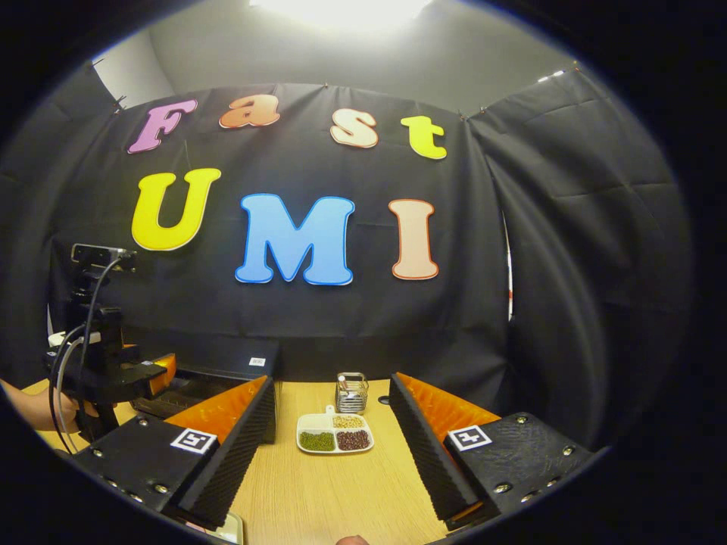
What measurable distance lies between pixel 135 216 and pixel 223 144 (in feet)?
1.449

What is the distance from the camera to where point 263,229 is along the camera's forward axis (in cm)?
68.4

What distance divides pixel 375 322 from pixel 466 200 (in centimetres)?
70.9

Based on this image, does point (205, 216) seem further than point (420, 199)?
No

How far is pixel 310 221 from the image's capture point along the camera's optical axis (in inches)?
28.66

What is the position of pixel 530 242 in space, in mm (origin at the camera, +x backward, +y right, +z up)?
(-866, 731, 148)

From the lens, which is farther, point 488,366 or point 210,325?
point 488,366

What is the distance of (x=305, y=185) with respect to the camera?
0.742 m

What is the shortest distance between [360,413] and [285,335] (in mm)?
344

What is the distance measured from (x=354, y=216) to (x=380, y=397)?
2.095ft

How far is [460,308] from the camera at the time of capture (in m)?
0.877

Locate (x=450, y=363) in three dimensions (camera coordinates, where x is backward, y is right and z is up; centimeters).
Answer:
(-83.2, 34.7, -38.9)

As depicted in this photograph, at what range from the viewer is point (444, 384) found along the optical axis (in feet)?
2.656

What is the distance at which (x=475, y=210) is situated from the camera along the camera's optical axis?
950mm

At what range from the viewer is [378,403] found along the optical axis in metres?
0.576

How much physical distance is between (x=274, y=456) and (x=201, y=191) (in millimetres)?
876

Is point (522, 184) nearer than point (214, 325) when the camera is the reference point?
No

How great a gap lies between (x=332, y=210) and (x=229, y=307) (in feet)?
1.563

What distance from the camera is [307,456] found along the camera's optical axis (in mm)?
328

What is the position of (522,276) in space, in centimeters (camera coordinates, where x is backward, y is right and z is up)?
(-88.3, 69.0, -1.5)

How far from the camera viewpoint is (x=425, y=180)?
2.942 ft
